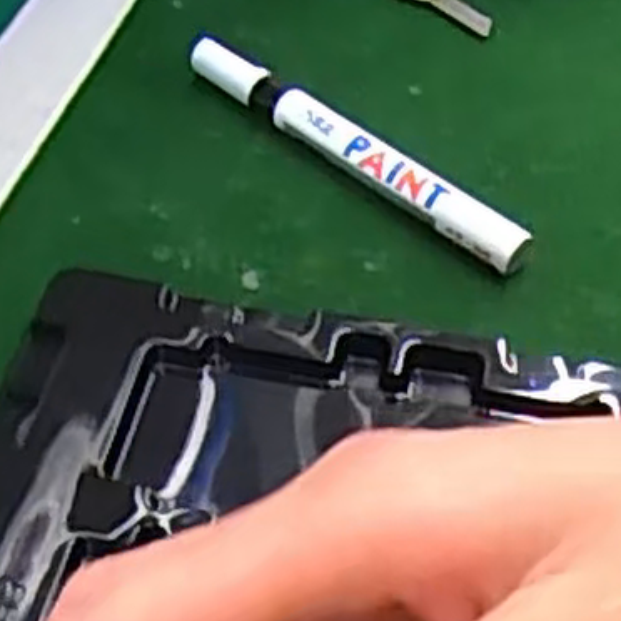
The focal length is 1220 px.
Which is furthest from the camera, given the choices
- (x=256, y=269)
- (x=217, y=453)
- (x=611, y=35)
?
(x=611, y=35)

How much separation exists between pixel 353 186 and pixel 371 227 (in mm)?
17

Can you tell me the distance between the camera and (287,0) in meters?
0.467

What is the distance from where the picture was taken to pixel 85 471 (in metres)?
0.325

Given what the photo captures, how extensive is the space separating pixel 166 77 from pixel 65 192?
64mm

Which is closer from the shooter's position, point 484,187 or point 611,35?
point 484,187

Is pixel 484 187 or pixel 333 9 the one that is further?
pixel 333 9

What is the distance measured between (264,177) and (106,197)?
5.3 centimetres

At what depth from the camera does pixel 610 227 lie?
1.305ft

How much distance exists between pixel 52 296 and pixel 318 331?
0.080 meters

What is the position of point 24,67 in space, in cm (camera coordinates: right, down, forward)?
(-10.5, -8.9, 44.8)

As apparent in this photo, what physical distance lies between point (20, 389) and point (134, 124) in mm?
116

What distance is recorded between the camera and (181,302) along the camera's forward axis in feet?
1.182

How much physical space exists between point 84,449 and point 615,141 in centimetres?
21.3

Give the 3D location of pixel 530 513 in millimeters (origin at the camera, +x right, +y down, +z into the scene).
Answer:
(33, 31, 186)

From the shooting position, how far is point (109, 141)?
16.50 inches

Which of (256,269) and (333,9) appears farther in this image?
(333,9)

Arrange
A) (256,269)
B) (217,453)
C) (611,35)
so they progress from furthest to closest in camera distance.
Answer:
(611,35)
(256,269)
(217,453)

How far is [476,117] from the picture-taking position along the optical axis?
0.431 metres

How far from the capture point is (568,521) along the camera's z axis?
0.185 m

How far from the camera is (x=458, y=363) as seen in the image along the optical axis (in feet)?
1.154

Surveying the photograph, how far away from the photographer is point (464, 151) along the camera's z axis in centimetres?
42.0

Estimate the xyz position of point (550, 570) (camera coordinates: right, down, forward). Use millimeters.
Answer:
(36, 39, 183)
